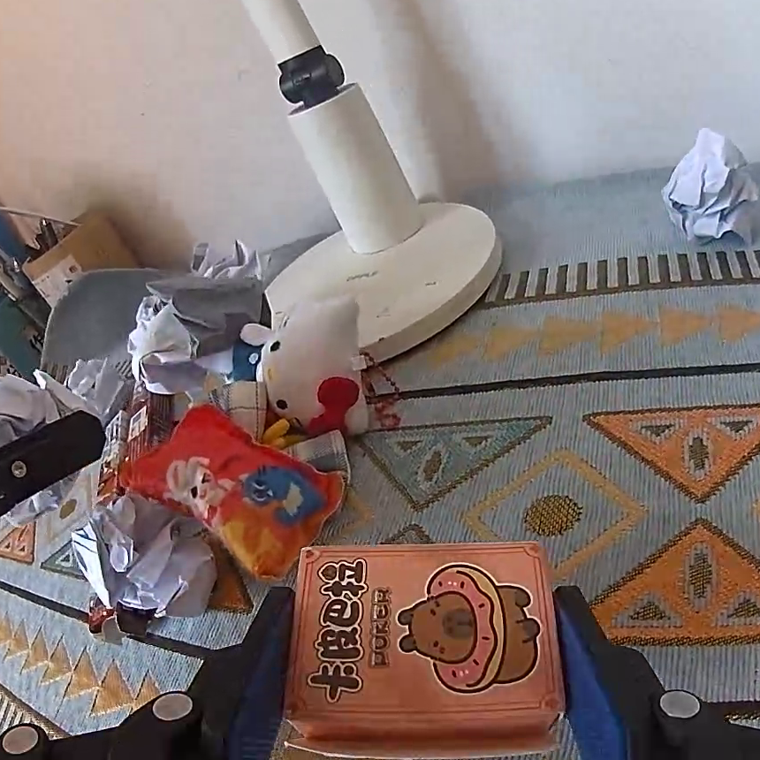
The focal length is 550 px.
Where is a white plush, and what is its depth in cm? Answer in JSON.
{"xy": [307, 369], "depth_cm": 20.7}
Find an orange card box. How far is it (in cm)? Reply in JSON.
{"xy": [420, 652], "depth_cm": 9.8}
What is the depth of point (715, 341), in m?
0.184
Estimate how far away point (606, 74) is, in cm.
24.1
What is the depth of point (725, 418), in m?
0.162
